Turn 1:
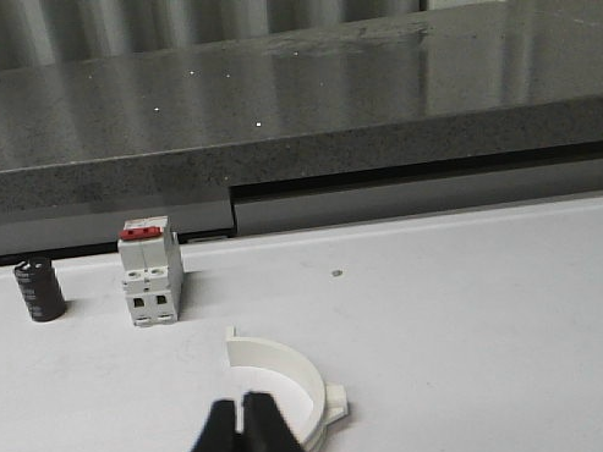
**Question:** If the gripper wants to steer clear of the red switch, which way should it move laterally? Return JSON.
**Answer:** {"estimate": "right"}

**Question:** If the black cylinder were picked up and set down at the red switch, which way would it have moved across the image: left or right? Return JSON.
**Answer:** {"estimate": "right"}

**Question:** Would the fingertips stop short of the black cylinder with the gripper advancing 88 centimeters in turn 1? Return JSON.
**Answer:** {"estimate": false}

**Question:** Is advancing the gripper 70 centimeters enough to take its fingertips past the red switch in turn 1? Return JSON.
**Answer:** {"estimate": true}

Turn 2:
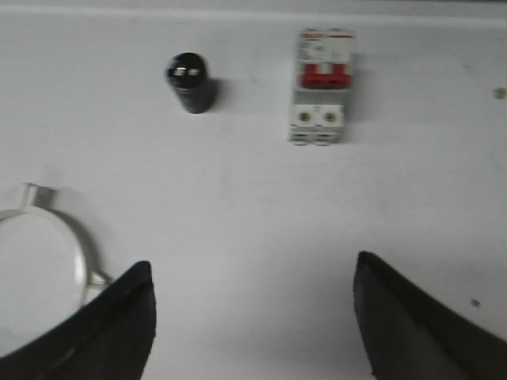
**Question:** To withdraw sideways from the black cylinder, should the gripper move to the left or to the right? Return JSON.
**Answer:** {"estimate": "right"}

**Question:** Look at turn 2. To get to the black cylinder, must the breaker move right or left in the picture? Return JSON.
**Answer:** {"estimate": "left"}

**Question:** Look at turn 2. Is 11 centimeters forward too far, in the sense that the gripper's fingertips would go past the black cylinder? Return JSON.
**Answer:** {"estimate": false}

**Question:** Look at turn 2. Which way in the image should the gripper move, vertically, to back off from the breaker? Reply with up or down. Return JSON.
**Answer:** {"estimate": "down"}

